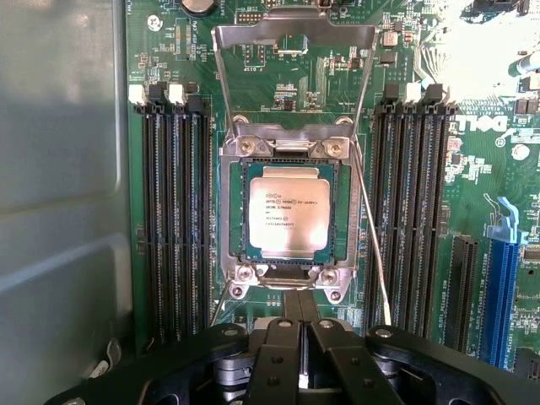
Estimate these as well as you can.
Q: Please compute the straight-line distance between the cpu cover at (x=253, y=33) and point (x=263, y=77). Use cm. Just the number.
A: 5.5
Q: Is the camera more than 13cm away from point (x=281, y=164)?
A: Yes
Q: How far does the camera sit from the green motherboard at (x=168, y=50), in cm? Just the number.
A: 17.7
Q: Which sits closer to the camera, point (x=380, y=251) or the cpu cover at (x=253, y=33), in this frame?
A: cpu cover at (x=253, y=33)
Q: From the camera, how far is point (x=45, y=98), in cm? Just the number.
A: 12.5
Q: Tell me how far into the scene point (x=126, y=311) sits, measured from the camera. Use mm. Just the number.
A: 196
